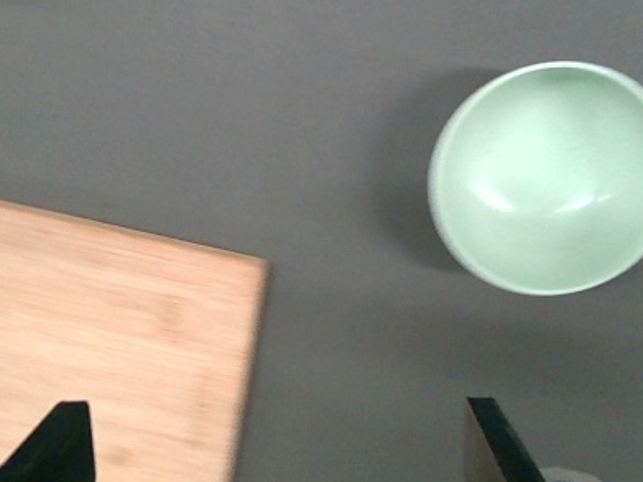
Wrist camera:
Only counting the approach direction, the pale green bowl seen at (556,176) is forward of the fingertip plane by 10 inches.
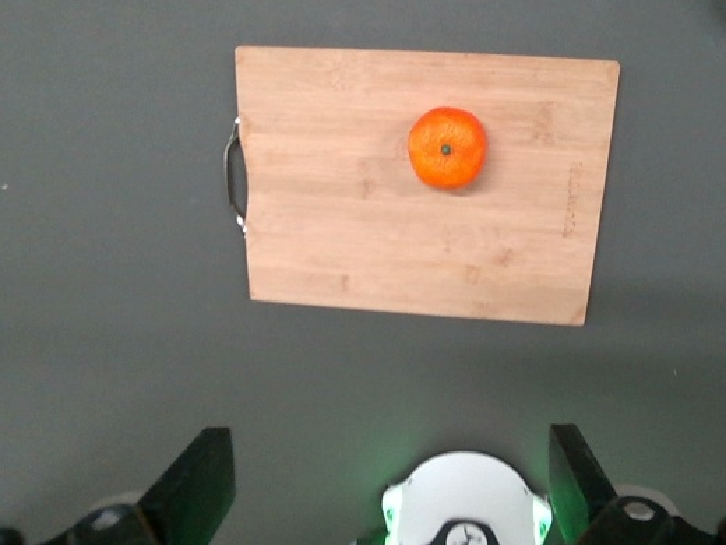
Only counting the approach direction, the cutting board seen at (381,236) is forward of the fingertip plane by 14 inches.
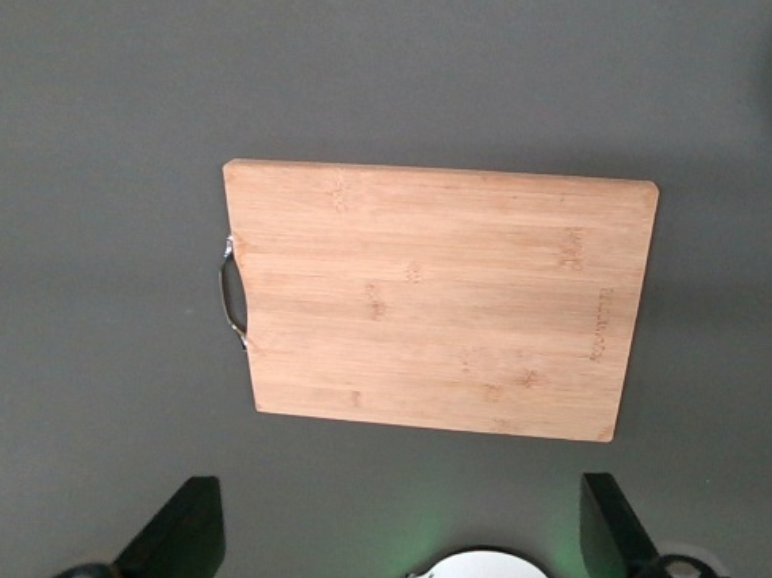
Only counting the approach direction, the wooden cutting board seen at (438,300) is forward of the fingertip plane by 13 inches.
